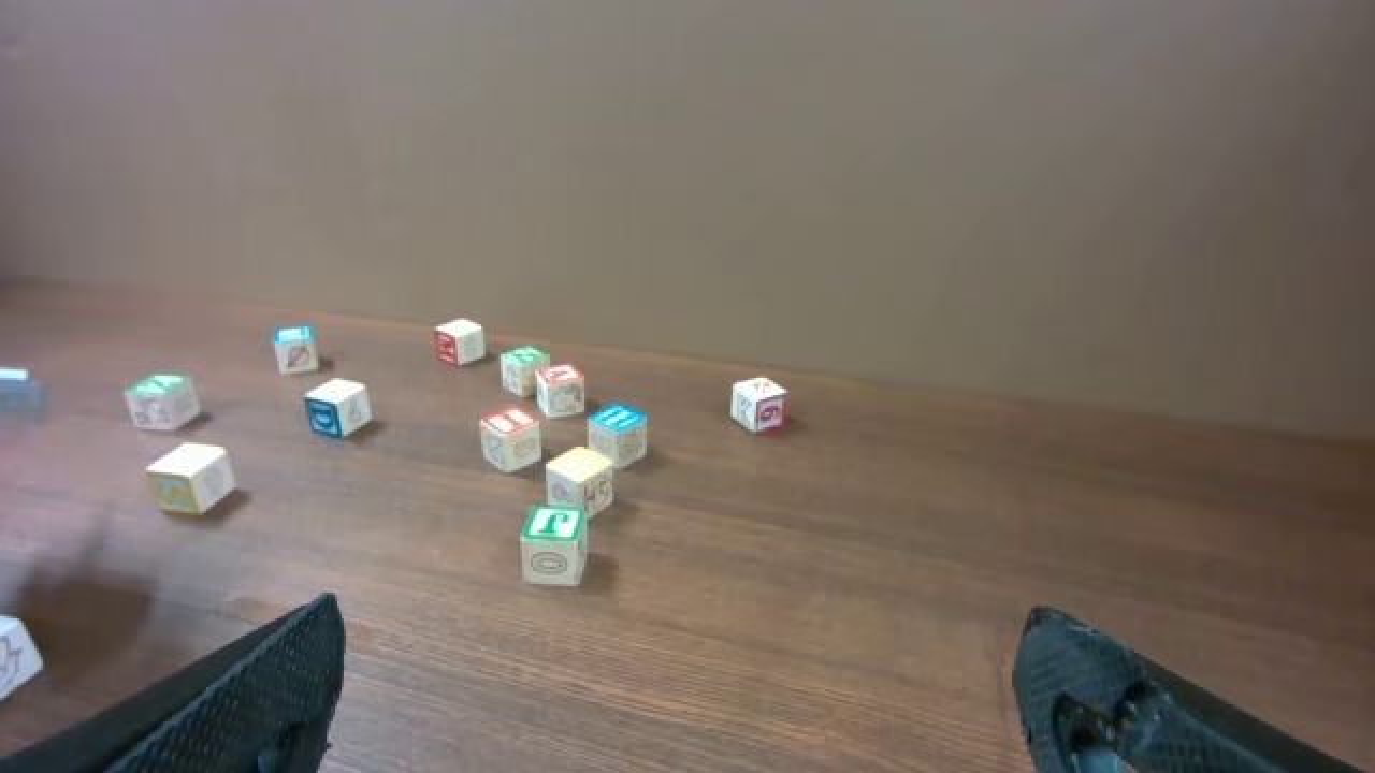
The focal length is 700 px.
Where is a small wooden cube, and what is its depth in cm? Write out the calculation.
Location: (194, 473)
Opposite edges: (180, 446), (203, 513)
Apparent size = √((203 − 180)² + (513 − 446)²) = 71 px
Real size ≈ 4.4 cm
Depth = focal length × real size ÷ apparent size = 700 × 4.4 ÷ 71 = 43.4 cm
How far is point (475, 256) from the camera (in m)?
0.66
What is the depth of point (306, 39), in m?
0.61
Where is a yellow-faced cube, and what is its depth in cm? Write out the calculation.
Location: (581, 471)
Opposite edges: (546, 482), (611, 482)
Apparent size = 611 − 546 = 65 px
Real size ≈ 3.8 cm
Depth = focal length × real size ÷ apparent size = 700 × 3.8 ÷ 65 = 40.9 cm
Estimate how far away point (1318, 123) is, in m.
0.47
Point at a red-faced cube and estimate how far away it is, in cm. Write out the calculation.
Location: (757, 396)
Opposite edges: (731, 412), (787, 398)
Apparent size = √((787 − 731)² + (412 − 398)²) = 58 px
Real size ≈ 4.4 cm
Depth = focal length × real size ÷ apparent size = 700 × 4.4 ÷ 58 = 53.1 cm
